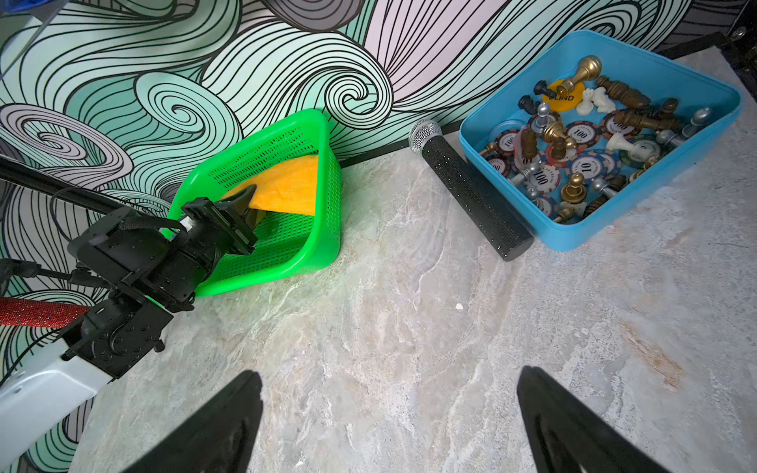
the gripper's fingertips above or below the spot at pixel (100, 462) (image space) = Above
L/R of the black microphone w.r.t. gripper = Right
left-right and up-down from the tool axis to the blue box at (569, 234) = 17.6cm right, then 2.5cm down
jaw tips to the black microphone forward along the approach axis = 23.7cm
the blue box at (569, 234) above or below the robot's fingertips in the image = Above
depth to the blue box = 25.2cm
